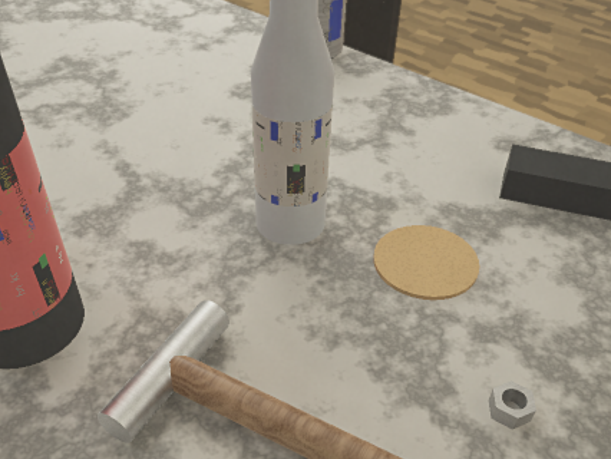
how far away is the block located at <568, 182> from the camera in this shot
0.566 m

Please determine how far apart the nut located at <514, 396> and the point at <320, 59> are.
0.261 m

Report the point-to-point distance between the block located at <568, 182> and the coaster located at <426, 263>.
0.152 m

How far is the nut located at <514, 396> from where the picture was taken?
0.420 m

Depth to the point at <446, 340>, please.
0.463 m

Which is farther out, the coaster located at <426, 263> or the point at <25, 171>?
the coaster located at <426, 263>

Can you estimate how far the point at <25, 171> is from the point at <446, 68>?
2.310 m

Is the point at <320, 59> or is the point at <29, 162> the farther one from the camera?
the point at <320, 59>

